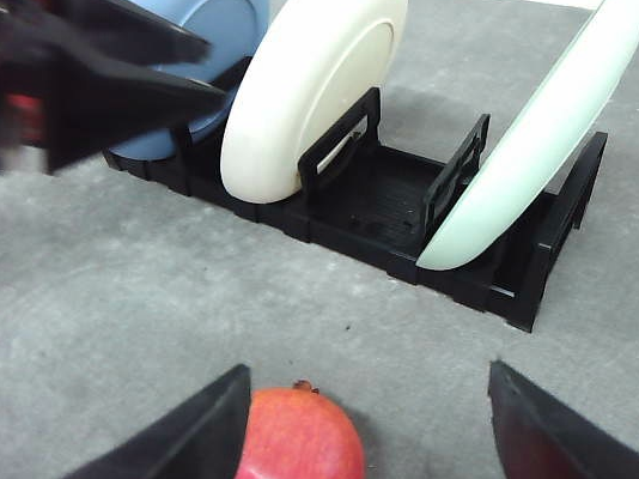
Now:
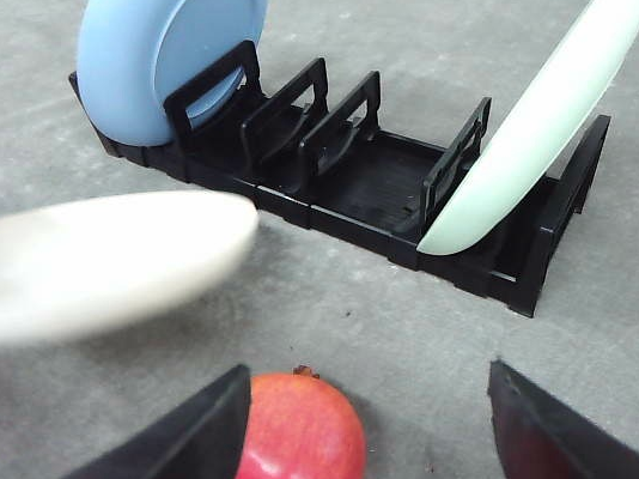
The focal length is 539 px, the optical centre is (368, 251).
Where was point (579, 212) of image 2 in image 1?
[577, 227]
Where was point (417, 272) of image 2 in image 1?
[416, 286]
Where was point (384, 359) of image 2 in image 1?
[384, 374]
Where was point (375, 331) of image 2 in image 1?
[374, 345]
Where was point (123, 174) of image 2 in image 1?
[125, 187]
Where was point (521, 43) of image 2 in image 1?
[519, 60]
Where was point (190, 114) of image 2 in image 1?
[192, 129]
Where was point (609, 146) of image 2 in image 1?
[607, 162]
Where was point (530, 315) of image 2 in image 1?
[529, 330]
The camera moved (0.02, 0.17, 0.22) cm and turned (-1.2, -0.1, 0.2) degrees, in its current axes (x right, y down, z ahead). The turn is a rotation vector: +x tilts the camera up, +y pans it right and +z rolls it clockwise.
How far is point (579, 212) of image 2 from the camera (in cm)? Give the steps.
Match in image 1: (577, 227)
Lens distortion: small
With the camera's turn undone = (577, 227) rotated by (1.2, 0.1, -0.2) degrees = (578, 215)
Disparity in y = 215 - 212 = 3 px, too small to triangulate
Estimated depth: about 40.3 cm
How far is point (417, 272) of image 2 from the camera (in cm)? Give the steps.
Match in image 1: (416, 286)
Lens distortion: small
With the camera's turn undone = (416, 286) rotated by (1.2, 0.1, -0.2) degrees = (417, 275)
Disparity in y = 275 - 272 = 3 px, too small to triangulate
Estimated depth: about 37.7 cm
